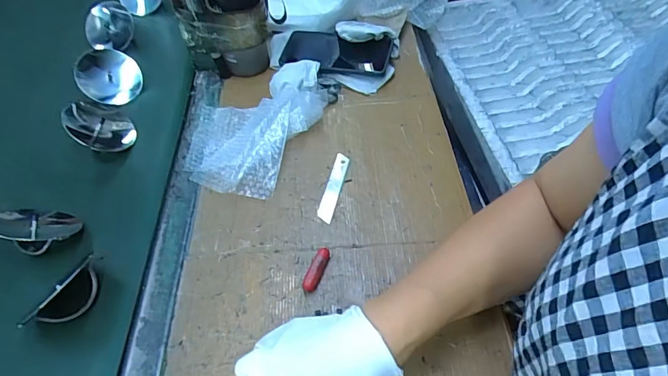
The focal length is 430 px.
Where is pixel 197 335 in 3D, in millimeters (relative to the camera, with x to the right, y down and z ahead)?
(-127, 138, 398)

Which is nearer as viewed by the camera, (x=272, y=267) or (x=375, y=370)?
(x=375, y=370)

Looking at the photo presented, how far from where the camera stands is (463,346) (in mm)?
387

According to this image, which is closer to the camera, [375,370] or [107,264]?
[375,370]

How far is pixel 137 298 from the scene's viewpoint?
0.427m

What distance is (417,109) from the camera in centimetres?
59.5

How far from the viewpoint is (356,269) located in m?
0.439

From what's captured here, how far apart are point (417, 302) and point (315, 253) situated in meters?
0.157

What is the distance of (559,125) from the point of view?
0.677 m

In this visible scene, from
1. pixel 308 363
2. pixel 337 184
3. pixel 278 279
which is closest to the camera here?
pixel 308 363

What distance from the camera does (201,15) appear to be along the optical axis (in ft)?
1.907

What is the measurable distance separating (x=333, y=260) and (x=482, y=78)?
0.513 m

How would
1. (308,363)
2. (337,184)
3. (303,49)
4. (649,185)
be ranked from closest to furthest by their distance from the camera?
(649,185) → (308,363) → (337,184) → (303,49)

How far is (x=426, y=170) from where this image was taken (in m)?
0.521

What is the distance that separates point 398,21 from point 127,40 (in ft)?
1.522

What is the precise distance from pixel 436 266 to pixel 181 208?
0.987 ft

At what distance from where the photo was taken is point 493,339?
0.391 m

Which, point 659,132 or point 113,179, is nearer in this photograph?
point 659,132

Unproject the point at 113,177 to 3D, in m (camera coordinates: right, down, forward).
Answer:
(-0.276, -0.013, 0.534)

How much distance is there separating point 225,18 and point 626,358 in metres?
0.570

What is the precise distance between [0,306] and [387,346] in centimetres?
38.5

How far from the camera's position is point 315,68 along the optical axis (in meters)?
0.586

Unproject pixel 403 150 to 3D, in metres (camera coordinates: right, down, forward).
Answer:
(0.089, -0.048, 0.546)
